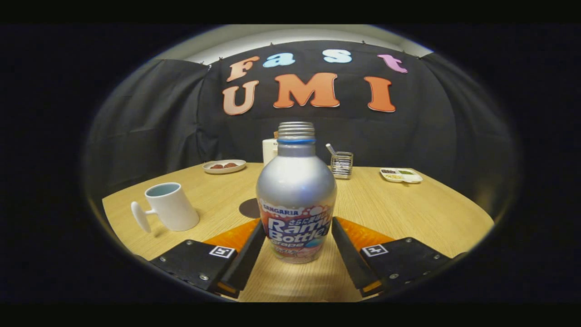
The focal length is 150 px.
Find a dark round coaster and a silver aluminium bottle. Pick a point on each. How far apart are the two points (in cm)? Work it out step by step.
Dark round coaster: at (248, 208), depth ≈ 27.6 cm
Silver aluminium bottle: at (296, 190), depth ≈ 9.9 cm
Difference in the image plane ≈ 11.8 cm
Depth difference = 27.6 - 9.9 = 17.7 cm
Straight-line distance = sqrt(difference in the image plane^2 + depth difference^2) = sqrt(11.8^2 + 17.7^2) = 21.3 cm
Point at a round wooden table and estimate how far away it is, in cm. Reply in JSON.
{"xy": [408, 213], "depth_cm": 22.7}
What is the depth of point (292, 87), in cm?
64.6
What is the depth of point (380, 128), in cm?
61.8
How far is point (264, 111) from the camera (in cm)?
73.0
